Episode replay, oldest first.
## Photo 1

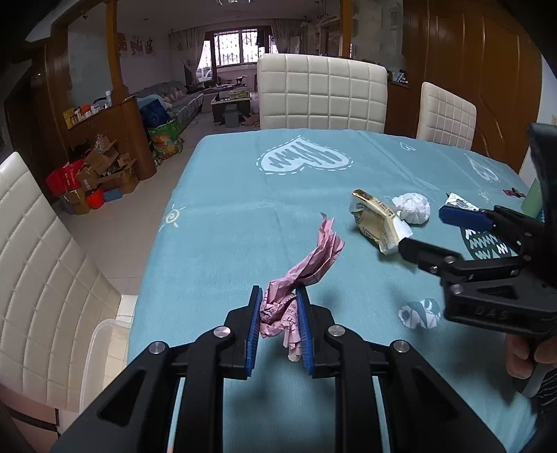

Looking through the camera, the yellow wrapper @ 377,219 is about 0.198 metres away.
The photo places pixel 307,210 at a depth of 0.254 metres.
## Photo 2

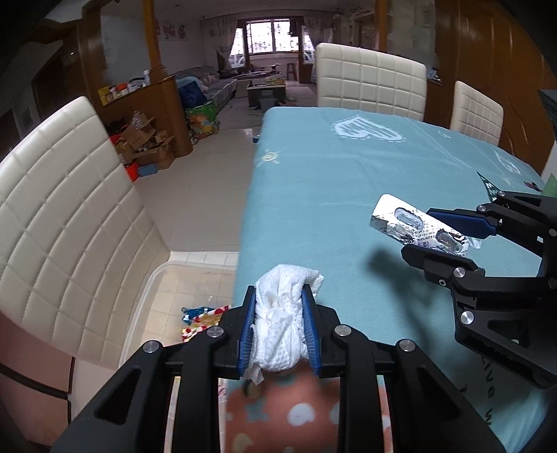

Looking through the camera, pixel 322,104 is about 0.566 metres away.
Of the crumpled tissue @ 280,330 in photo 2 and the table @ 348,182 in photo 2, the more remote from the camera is the table.
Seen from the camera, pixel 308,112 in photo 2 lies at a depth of 0.460 metres.
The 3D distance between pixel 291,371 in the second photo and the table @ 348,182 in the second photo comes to 0.223 metres.
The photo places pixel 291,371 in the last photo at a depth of 0.124 metres.
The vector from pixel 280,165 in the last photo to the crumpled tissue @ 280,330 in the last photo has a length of 0.242 metres.
